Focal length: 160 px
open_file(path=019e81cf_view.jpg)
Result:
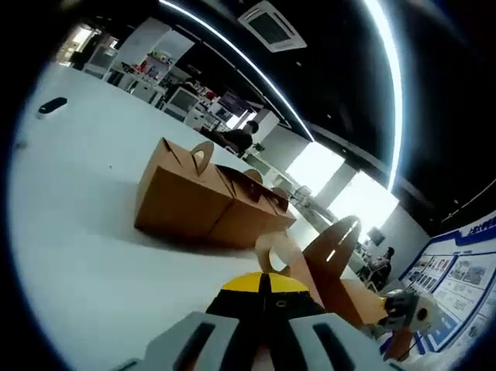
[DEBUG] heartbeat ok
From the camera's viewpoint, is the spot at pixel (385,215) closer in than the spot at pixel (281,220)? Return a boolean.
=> false
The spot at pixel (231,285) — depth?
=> about 8.9 cm
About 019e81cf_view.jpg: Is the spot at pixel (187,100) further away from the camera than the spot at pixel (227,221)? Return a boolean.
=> true
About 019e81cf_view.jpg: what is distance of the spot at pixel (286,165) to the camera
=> about 547.3 cm
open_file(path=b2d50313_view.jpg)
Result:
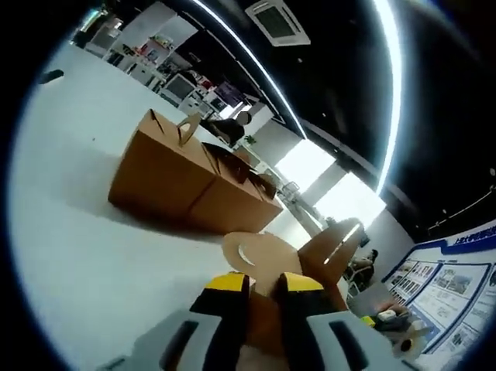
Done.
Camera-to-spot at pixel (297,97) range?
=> about 344.9 cm
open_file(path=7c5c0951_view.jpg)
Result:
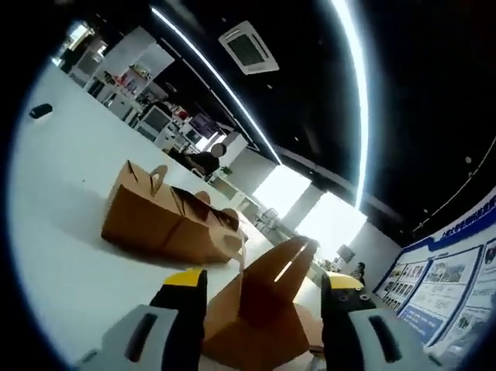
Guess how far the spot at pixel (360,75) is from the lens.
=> about 106.6 cm
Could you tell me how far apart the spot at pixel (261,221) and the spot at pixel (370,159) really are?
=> about 345.8 cm
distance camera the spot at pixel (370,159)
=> about 236.0 cm
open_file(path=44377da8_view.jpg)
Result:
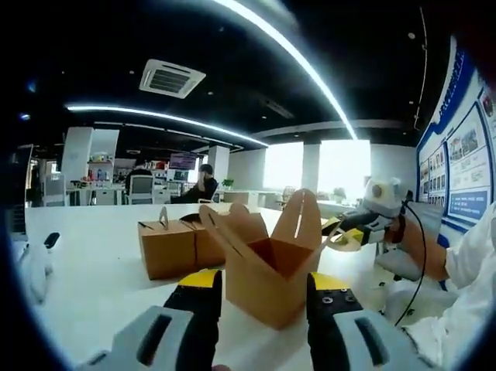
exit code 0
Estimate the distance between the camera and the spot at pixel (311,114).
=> about 334.5 cm
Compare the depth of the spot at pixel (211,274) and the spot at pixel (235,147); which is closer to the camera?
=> the spot at pixel (211,274)
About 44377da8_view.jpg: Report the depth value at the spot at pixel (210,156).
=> about 586.4 cm
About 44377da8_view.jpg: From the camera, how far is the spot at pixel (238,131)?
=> about 458.9 cm
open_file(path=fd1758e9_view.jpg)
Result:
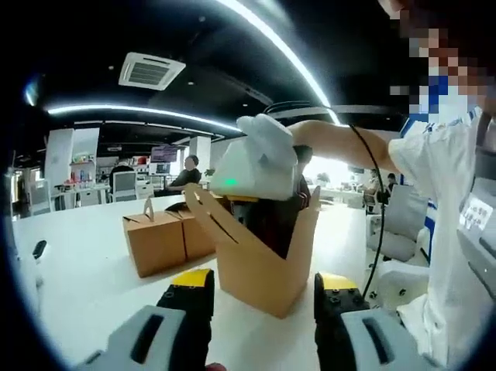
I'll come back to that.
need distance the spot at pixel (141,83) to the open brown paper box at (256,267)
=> about 294.9 cm
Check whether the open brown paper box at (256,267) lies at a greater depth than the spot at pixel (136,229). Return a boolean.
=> false
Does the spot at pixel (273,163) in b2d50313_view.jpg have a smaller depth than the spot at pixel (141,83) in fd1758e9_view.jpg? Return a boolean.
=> false
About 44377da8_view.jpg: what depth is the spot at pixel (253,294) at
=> about 17.1 cm
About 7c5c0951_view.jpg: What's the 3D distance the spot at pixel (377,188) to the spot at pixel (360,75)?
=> about 256.4 cm
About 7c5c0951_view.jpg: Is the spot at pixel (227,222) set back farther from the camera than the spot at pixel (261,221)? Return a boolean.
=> false
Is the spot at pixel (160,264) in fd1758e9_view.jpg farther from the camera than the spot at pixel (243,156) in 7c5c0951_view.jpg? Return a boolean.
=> false
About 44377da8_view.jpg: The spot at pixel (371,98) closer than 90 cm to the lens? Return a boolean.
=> false
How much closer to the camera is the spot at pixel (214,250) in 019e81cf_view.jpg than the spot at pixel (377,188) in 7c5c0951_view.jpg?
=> 264.7 cm
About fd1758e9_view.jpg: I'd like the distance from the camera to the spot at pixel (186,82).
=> about 216.7 cm
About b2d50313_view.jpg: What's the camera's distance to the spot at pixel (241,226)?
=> about 27.6 cm
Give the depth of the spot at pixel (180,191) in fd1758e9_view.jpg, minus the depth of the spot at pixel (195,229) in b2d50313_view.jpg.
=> 206.6 cm
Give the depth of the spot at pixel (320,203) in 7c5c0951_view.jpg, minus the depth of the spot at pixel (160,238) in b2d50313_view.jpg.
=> 442.1 cm
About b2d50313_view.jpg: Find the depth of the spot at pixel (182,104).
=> about 201.5 cm
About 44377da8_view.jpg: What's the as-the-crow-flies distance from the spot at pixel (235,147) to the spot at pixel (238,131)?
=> about 149.4 cm
